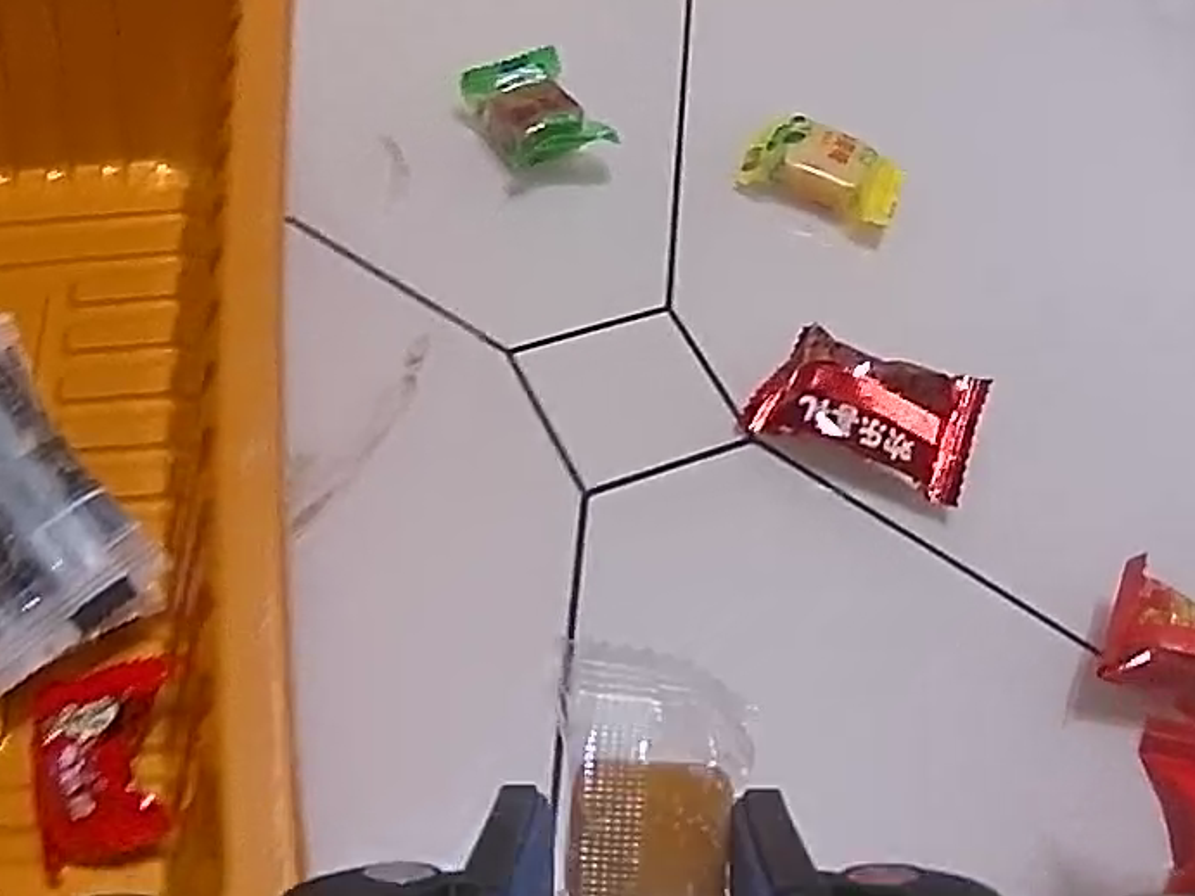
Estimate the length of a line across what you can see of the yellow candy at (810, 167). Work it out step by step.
True size ≈ 4.7 cm
Opposite edges: (749, 142), (898, 203)
Size in pixels = √((898 - 749)² + (203 - 142)²) = 161 px
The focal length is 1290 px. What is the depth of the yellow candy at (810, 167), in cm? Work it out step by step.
Depth = focal length · true size / size in pixels = 1290 · 4.7 / 161 = 37.7 cm
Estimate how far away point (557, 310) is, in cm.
32.5
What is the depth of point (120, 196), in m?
0.32
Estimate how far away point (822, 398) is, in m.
0.30
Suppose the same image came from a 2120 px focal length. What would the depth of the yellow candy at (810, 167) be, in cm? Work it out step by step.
Depth = focal length · true size / size in pixels = 2120 · 4.7 / 161 = 61.9 cm
